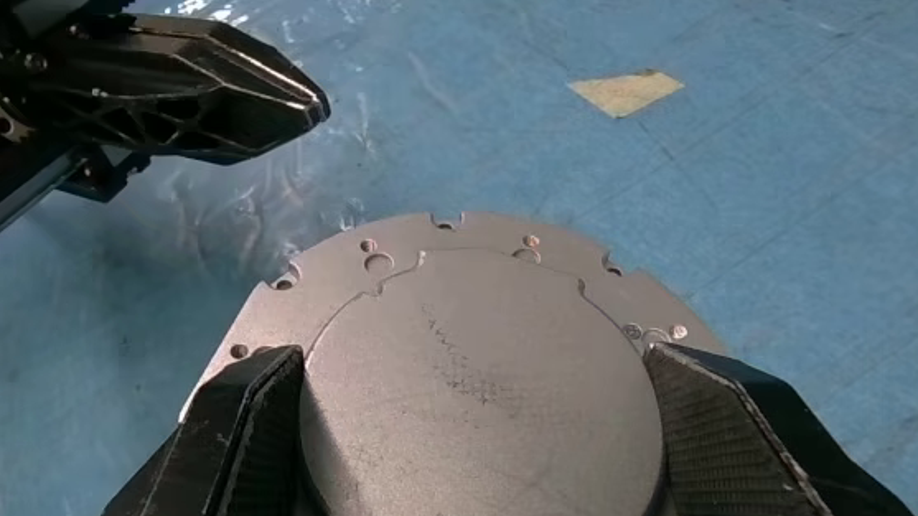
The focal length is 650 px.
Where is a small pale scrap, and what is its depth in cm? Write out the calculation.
Pixel: (618, 96)
Edge pixels: (588, 101), (683, 85)
Apparent size = √((683 - 588)² + (101 - 85)²) = 96 px
Actual size ≈ 2.9 cm
Distance from the camera = focal length × actual size / apparent size = 650 × 2.9 / 96 = 19.6 cm
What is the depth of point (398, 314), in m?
0.10
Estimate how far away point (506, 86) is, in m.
0.23
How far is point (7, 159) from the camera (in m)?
0.16
